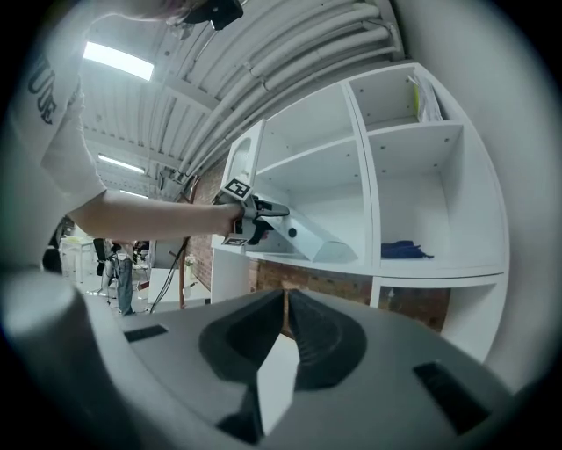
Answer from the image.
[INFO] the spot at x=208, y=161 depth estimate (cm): 205
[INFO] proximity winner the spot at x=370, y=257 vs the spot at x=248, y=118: spot at x=370, y=257
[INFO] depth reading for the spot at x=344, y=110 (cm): 44
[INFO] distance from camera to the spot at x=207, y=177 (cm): 203
